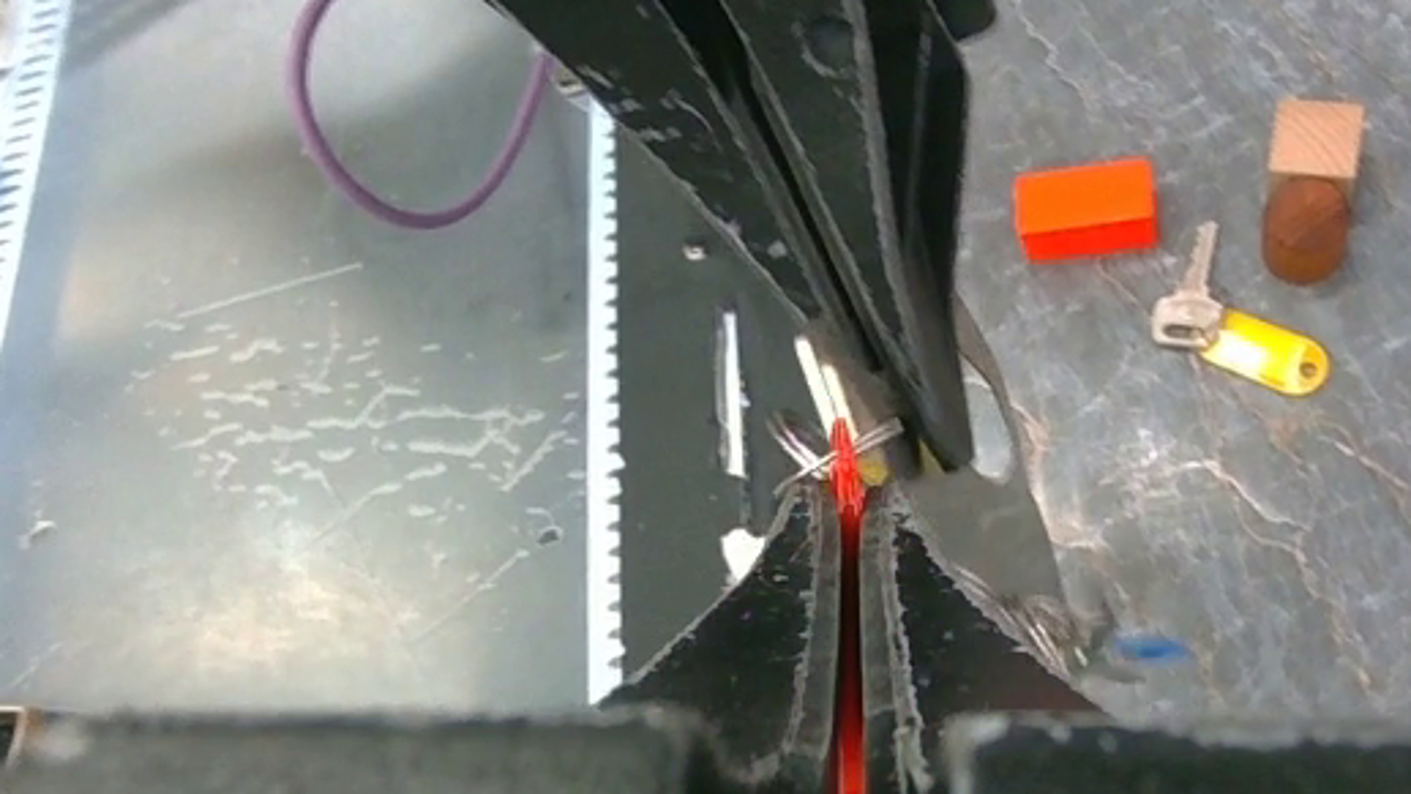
Prompt: Tell me the distance from the viewpoint to the yellow key.
(A) 793 mm
(B) 1491 mm
(C) 2805 mm
(D) 422 mm
Response: (D)

Prompt: What's the grasp width for the brown disc at pixel (1303, 227)?
(A) 29 mm
(B) 50 mm
(C) 17 mm
Response: (A)

